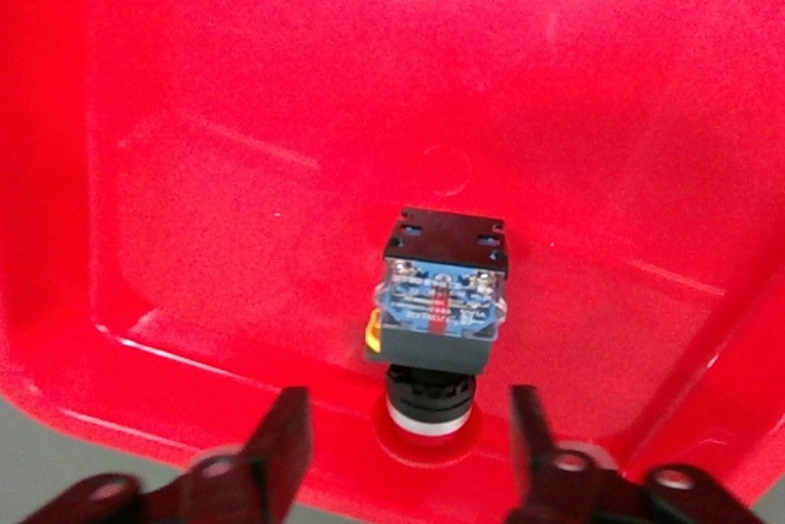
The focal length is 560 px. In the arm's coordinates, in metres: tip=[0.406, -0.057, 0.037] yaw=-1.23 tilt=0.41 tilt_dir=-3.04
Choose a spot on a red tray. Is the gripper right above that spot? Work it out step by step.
Red tray: at (195, 89)
Going straight down, the gripper lands at: (412, 429)
Error right in the image ≈ -0.065 m
Error up in the image ≈ 0.092 m
Image right, in the arm's axes = (cos(yaw), sin(yaw)) = (cos(-1.23), sin(-1.23)) = (0.334, -0.942)
Image up, in the arm's axes = (-sin(yaw), cos(yaw)) = (0.942, 0.334)
Move = error right · image right + error up · image up = -0.065 · (0.334, -0.942) + 0.092 · (0.942, 0.334) = (0.065, 0.092) m
Goal = tip + move = (0.406, -0.057) + (0.065, 0.092) = (0.471, 0.035) m
Distance to move = √(0.065² + 0.092²) = 0.113 m
Lined up (within 0.02 m)? 0.113 ≥ 0.02, so no
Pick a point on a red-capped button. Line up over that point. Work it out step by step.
Red-capped button: at (441, 292)
Going straight down, the gripper lands at: (412, 429)
Error right in the image ≈ 0.009 m
Error up in the image ≈ 0.048 m
Image right, in the arm's axes = (cos(yaw), sin(yaw)) = (cos(-1.23), sin(-1.23)) = (0.334, -0.942)
Image up, in the arm's axes = (-sin(yaw), cos(yaw)) = (0.942, 0.334)
Move = error right · image right + error up · image up = 0.009 · (0.334, -0.942) + 0.048 · (0.942, 0.334) = (0.048, 0.008) m
Goal = tip + move = (0.406, -0.057) + (0.048, 0.008) = (0.454, -0.049) m
Distance to move = √(0.048² + 0.008²) = 0.049 m
Lined up before moving (within 0.02 m)? 0.049 ≥ 0.02, so no
